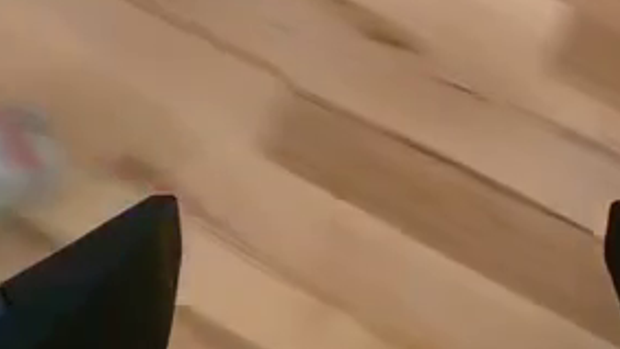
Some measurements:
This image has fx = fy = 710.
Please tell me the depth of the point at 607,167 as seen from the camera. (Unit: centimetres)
32.8
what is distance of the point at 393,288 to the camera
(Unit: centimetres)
35.7
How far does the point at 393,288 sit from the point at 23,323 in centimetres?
29.9
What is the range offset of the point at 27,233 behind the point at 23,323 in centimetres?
31.6
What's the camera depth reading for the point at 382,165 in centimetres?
34.6
